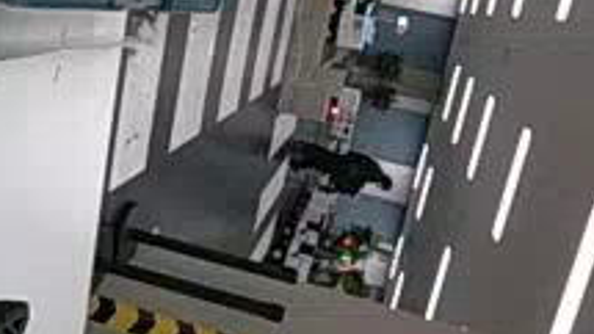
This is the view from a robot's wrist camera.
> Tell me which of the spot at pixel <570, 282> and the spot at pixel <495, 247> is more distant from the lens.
the spot at pixel <495, 247>
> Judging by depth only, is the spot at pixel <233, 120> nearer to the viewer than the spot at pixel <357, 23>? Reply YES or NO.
YES
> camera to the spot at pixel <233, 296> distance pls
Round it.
approximately 8 ft
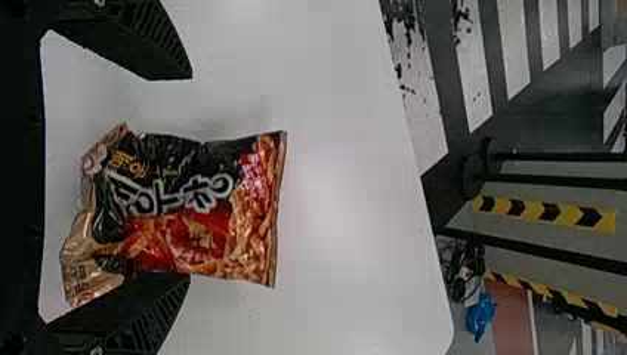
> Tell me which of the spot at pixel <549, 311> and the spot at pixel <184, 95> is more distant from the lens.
the spot at pixel <549, 311>
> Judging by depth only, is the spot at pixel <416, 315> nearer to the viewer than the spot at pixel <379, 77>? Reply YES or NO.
NO
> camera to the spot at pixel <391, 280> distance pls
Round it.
approximately 2 ft
